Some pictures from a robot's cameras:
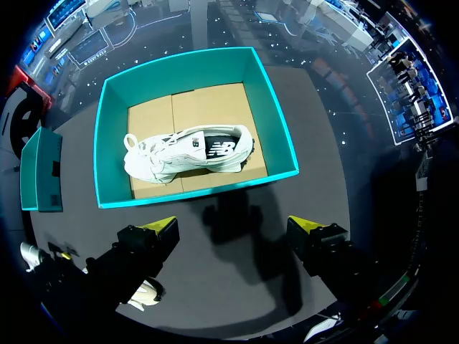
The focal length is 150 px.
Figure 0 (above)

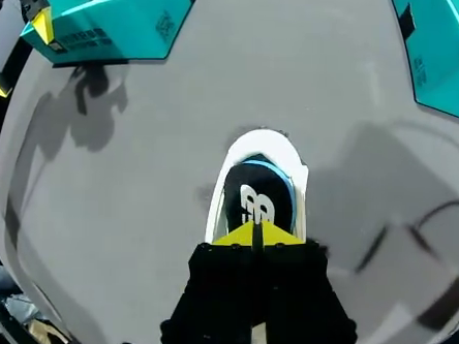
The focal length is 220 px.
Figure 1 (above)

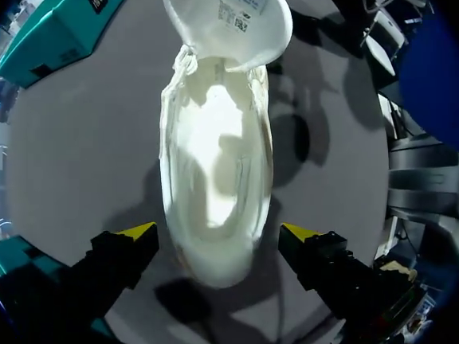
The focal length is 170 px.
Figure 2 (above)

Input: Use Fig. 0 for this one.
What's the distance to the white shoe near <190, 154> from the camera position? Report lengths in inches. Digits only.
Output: 10
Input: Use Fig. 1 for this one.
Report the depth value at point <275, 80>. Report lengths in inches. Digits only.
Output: 11
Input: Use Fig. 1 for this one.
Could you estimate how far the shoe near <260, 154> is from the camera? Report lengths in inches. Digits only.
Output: 6
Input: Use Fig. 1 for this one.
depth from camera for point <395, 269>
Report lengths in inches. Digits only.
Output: 8
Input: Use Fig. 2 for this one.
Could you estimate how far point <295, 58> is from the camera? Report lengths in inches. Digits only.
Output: 8
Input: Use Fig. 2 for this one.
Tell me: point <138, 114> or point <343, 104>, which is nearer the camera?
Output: point <138, 114>
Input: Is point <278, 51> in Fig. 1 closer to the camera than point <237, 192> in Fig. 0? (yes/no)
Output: yes
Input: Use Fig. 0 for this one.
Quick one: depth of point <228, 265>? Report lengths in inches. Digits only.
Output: 13
